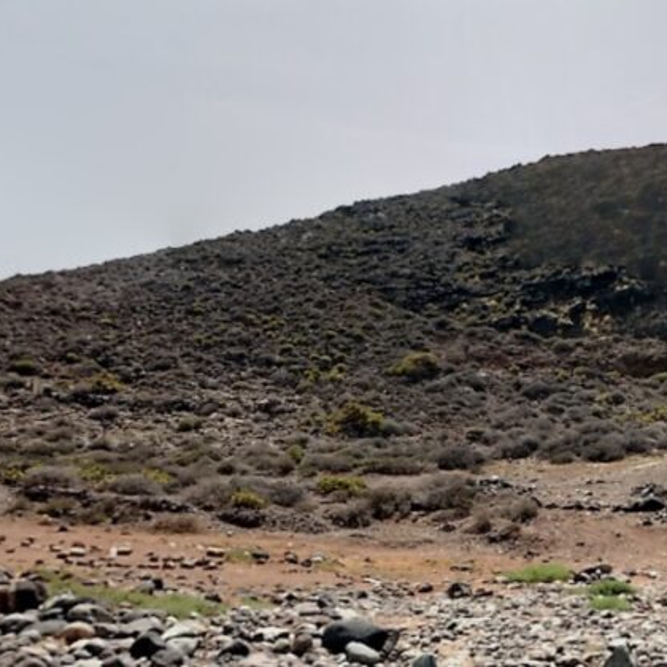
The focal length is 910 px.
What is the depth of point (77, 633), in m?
8.406
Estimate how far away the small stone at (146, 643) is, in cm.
806.2
